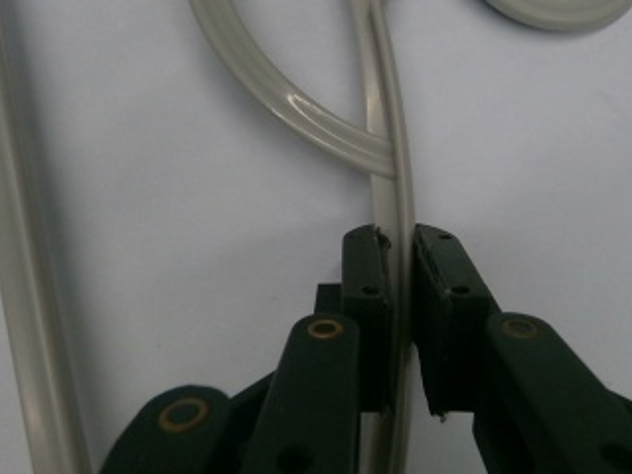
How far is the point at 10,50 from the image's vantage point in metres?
0.119

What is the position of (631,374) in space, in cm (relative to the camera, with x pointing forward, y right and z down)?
(10.5, 8.3, 3.6)

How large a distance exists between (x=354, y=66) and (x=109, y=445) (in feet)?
0.363

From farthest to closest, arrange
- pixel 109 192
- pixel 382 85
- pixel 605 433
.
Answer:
pixel 109 192 → pixel 382 85 → pixel 605 433

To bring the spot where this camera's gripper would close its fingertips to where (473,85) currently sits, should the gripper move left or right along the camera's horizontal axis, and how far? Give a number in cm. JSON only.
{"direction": "right", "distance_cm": 2.4}

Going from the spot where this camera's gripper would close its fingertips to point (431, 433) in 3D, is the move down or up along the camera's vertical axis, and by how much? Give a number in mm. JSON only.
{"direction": "down", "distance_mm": 34}

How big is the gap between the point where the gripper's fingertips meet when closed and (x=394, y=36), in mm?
63

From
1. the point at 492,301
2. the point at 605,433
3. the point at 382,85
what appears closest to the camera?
the point at 605,433

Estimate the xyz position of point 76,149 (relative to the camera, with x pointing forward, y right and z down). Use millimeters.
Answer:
(116, -62, -23)

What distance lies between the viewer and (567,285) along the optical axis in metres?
0.108

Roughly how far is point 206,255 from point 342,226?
3.6 cm

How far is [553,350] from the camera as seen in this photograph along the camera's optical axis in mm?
63

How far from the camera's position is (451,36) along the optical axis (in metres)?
0.116

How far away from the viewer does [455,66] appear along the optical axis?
0.378ft

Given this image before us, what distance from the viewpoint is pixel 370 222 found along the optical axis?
9.3 cm

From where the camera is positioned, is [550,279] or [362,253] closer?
[362,253]

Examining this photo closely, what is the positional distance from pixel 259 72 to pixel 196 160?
34mm

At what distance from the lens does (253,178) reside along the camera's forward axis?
114 mm

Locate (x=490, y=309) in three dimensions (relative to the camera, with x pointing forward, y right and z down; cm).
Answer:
(7.2, 3.0, 1.2)

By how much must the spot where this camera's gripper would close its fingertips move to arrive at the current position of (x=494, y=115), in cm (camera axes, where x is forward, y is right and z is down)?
(0.1, 3.0, -4.1)

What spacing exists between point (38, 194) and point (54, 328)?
44mm

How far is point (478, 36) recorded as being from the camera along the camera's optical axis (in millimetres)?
116

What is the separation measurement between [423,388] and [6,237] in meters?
0.086

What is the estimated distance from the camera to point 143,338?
11.0cm

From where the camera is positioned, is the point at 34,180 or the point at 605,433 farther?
the point at 34,180

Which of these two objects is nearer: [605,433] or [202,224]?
[605,433]
